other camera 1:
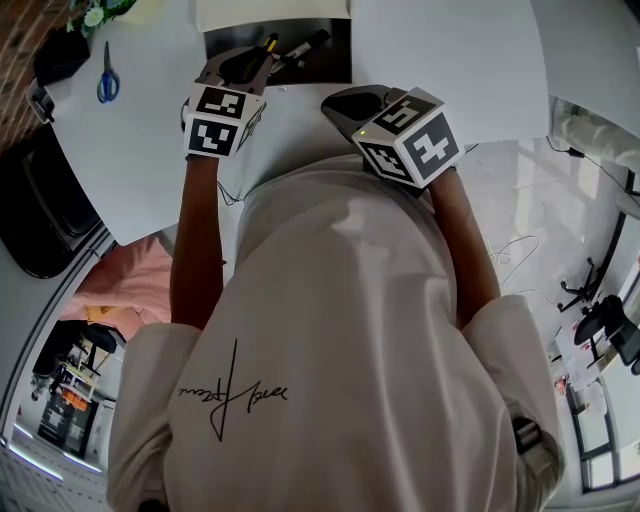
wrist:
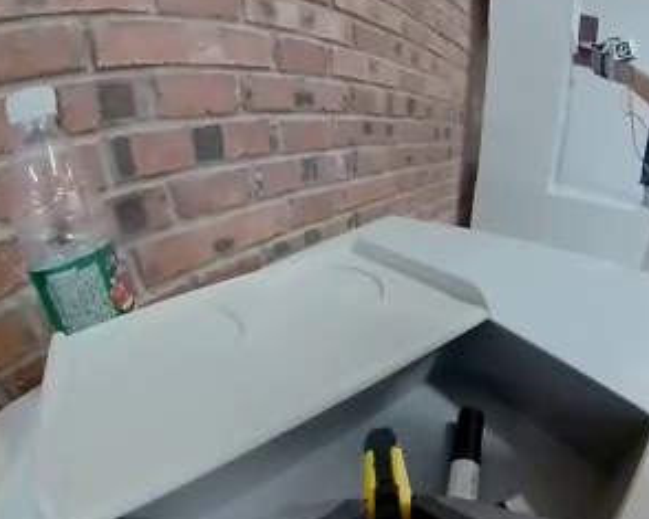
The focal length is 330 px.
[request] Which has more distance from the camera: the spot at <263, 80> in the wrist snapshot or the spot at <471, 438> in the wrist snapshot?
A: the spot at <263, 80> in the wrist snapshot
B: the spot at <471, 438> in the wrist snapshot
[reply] A
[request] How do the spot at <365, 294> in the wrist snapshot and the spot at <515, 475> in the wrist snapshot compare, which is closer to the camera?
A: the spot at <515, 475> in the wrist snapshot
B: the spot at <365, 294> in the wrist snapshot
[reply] A
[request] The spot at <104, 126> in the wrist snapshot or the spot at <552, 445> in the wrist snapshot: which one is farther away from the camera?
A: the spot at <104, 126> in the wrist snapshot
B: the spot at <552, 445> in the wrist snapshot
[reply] A
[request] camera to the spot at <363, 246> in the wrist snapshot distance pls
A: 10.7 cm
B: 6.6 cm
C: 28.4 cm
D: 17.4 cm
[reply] C
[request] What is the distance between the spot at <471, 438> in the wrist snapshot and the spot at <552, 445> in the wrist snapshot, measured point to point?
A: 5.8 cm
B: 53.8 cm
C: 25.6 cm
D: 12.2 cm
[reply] A
